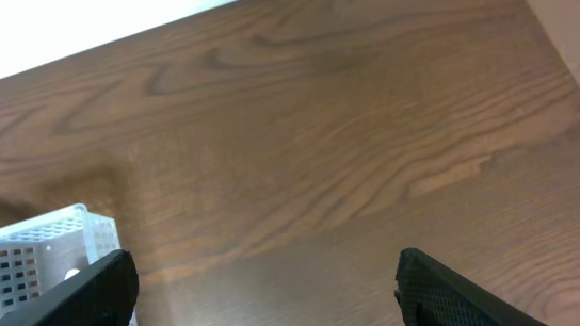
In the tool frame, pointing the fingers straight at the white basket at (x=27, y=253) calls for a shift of 28.7 cm left and 21.7 cm down.
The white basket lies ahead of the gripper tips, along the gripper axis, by 25.6 cm.
